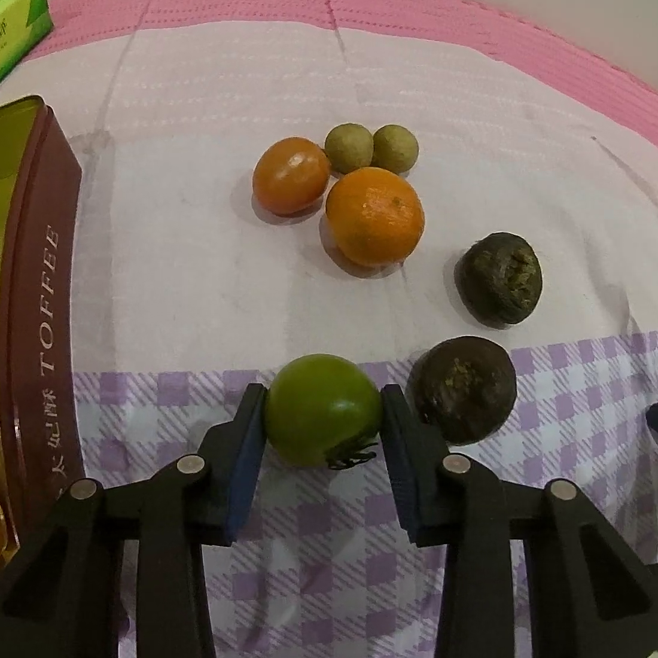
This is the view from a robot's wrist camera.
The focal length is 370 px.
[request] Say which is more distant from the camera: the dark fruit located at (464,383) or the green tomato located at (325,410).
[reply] I think the dark fruit.
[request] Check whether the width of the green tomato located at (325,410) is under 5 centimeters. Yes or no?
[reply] Yes.
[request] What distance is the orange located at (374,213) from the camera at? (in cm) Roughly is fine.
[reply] Looks like 14 centimeters.
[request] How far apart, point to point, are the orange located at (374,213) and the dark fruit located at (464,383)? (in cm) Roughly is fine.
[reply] About 7 centimeters.
